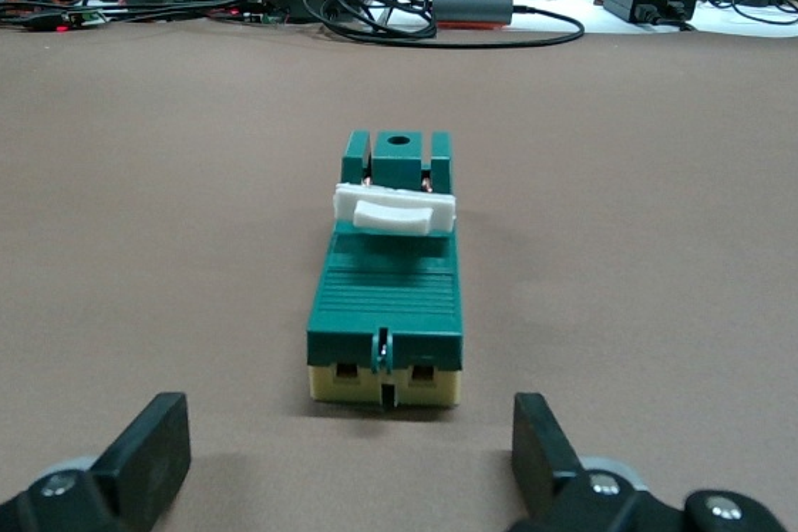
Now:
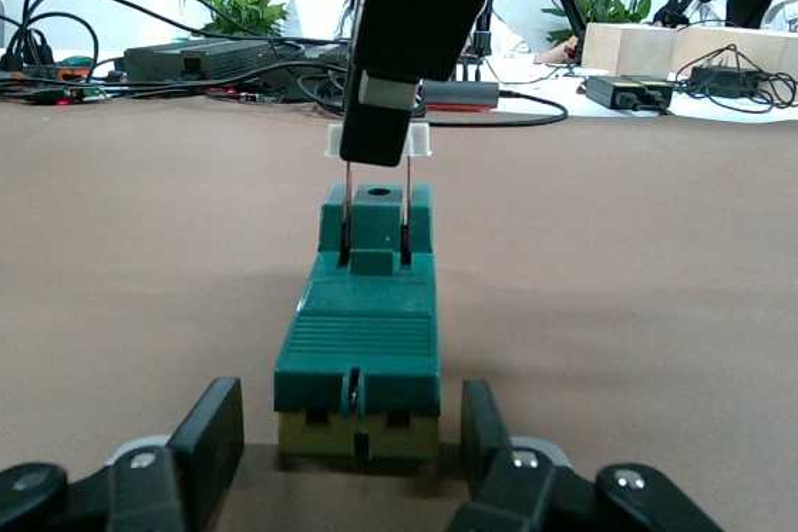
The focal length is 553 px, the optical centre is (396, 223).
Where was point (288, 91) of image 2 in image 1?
[292, 10]
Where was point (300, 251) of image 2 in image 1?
[318, 192]
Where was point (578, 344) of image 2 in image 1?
[591, 289]
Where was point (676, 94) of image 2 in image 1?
[699, 4]
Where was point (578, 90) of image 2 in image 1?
[595, 1]
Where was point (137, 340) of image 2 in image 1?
[167, 290]
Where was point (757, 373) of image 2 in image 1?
[763, 316]
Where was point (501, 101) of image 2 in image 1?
[515, 17]
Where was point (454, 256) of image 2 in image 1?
[469, 196]
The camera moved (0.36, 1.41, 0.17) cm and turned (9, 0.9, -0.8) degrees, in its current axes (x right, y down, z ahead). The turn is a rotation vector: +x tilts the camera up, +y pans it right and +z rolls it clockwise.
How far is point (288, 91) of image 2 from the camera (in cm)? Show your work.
Same point in image 1: (292, 10)
Lens distortion: small
With the camera's turn undone = (292, 10) rotated by (-9, -0.9, 0.8) degrees = (290, 103)
Parallax in y = 103 - 91 = 12 px
Pixels from centre = 103 - 223 = -120 px
Depth = (focal length * move down - pixels from centre * move ahead) / parallax = (553 * 1.41 - (-120) * 0.17) / 12 = (779.73 - (-20.4)) / 12 = 800.13 / 12 = 66.7 cm
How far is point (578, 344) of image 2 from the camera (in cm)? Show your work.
Same point in image 1: (591, 289)
Lens distortion: small
With the camera's turn undone = (591, 289) rotated by (-9, -0.9, 0.8) degrees = (586, 382)
Parallax in y = 382 - 344 = 38 px
Pixels from centre = 382 - 223 = 159 px
Depth = (focal length * move down - pixels from centre * move ahead) / parallax = (553 * 1.41 - 159 * 0.17) / 38 = (779.73 - 27.03) / 38 = 752.7 / 38 = 19.8 cm
